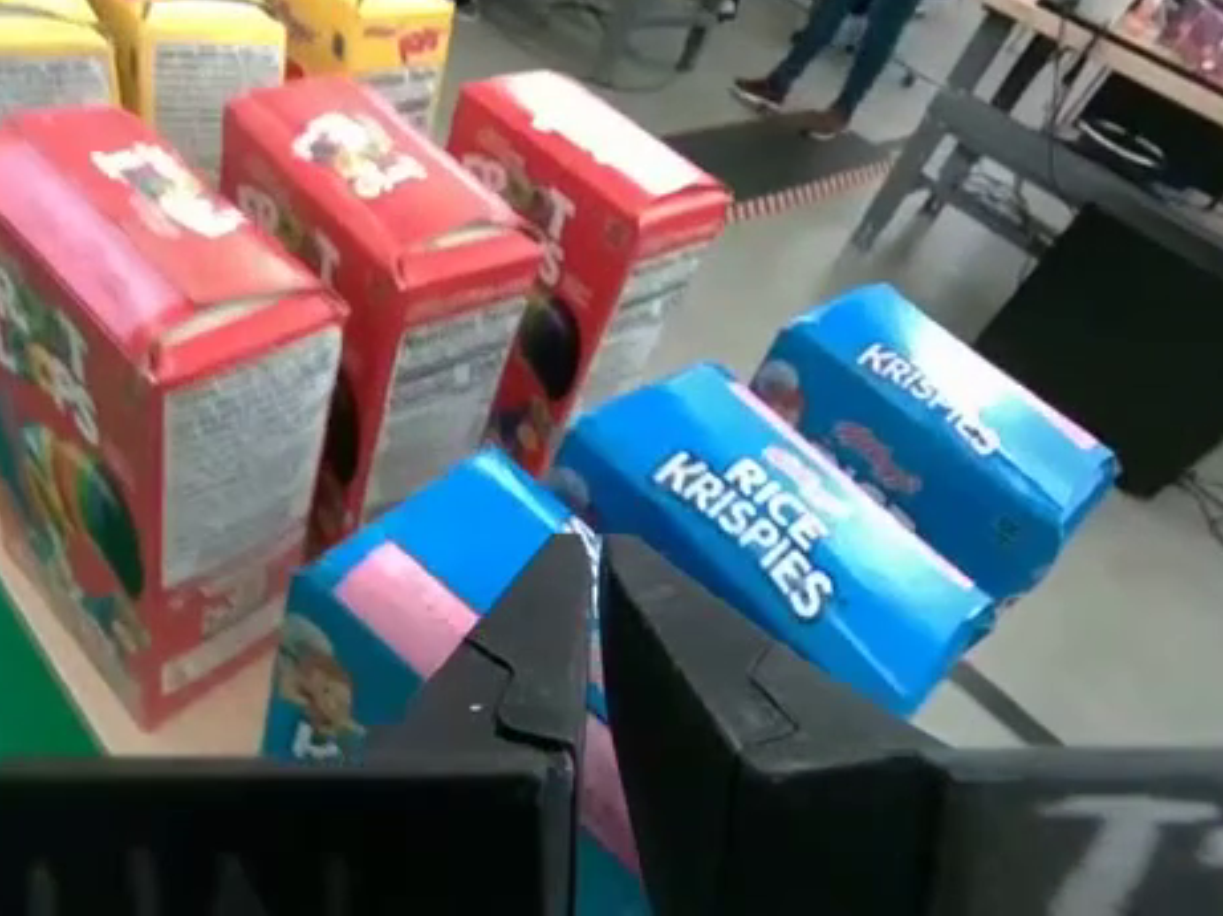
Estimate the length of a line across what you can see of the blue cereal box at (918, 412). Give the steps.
Physical size ~ 7.0 cm
Endpoints: (804, 317), (1067, 536)
Size in the image = sqrt((1067 - 804)**2 + (536 - 317)**2) = 342 px
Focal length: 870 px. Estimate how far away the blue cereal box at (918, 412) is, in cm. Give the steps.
Depth = focal length * physical size / size in the image = 870 * 7.0 / 342 = 17.8 cm
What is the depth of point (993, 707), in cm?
157.2
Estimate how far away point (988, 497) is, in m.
0.177
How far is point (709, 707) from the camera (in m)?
0.065
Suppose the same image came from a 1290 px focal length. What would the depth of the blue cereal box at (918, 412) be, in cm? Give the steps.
Depth = focal length * physical size / size in the image = 1290 * 7.0 / 342 = 26.4 cm
